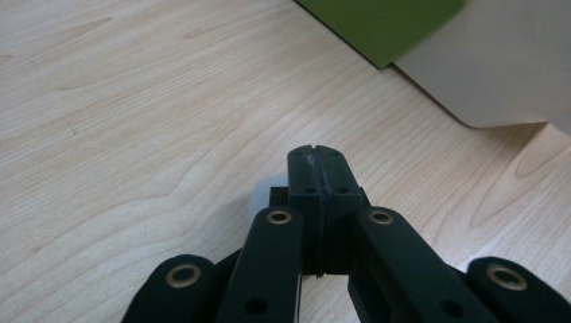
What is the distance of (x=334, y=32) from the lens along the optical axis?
23.1cm

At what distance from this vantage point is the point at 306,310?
136 millimetres

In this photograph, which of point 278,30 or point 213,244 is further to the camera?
point 278,30

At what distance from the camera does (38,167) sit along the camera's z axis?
0.539 ft

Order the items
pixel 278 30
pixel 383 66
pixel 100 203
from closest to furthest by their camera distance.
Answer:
pixel 100 203 → pixel 383 66 → pixel 278 30

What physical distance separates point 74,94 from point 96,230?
0.322ft

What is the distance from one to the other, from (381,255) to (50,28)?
0.279 metres

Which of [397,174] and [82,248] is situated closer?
[82,248]

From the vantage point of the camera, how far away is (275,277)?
0.056 meters

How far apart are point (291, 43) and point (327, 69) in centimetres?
3.7

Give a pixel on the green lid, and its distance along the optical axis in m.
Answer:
(384, 26), 0.188 m

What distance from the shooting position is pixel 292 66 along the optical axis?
21.2 centimetres

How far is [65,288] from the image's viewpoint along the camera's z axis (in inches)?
5.35

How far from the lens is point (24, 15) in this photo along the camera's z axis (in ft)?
0.734

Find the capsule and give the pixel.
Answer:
(263,197)

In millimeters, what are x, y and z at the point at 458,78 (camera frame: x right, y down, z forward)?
(105, -50, 176)

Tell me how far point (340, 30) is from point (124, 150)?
173 mm

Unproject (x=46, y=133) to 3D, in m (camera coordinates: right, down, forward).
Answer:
(-0.144, -0.017, 0.175)

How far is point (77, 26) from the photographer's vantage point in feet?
0.726
